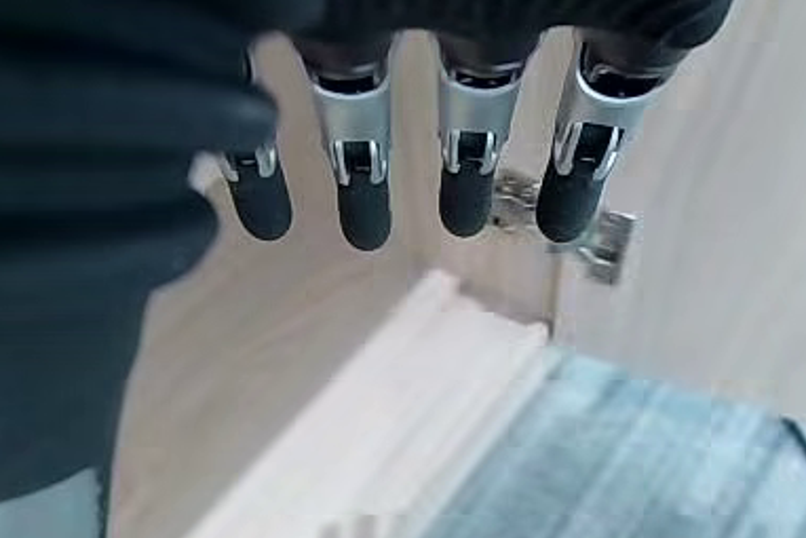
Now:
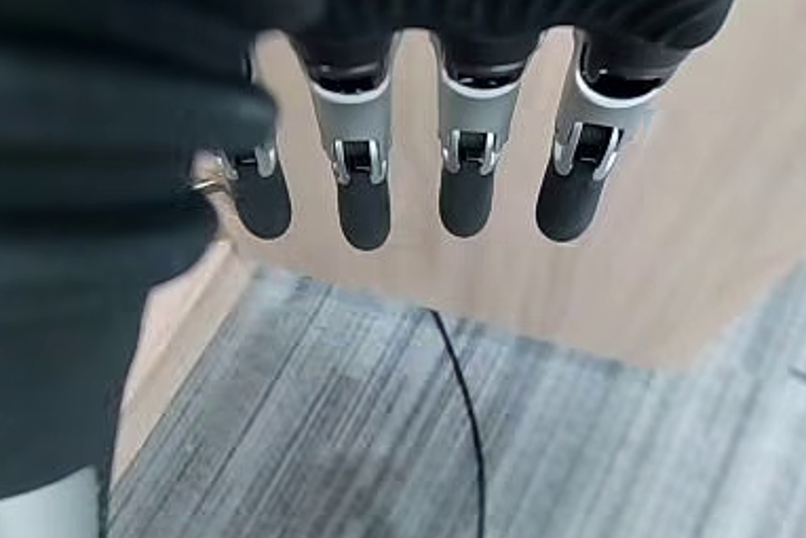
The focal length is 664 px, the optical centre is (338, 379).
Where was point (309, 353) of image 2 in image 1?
[618, 476]
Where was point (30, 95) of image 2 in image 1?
on the gripper
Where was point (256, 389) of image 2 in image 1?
[543, 517]
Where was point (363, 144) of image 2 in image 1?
on the gripper
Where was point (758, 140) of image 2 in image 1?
out of view
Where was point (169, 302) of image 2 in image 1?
[452, 389]
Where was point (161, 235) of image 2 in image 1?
on the gripper
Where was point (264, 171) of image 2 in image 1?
on the gripper
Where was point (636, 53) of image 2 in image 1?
on the gripper
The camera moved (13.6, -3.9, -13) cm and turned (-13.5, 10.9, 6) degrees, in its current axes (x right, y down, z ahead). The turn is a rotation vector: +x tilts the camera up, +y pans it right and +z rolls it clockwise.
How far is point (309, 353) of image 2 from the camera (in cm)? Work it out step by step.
Same point in image 1: (618, 476)
Lens distortion: small
Without the rotation = (618, 476) rotated by (13.5, -10.9, -6) degrees = (478, 296)
Shift in x = 478 − 309 = 169 px
Pixels from centre = 478 − 338 = 140 px
Depth = (focal length × move right − pixels from centre × move ahead) / shift = (664 × 13.6 − 140 × (-13)) / 169 = (9030.4 − (-1820)) / 169 = 10850.4 / 169 = 64.2 cm
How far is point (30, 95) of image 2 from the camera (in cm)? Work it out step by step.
Same point in image 1: it moves with the camera, so can't triangulate
Depth by eye ≈ 4.5 cm
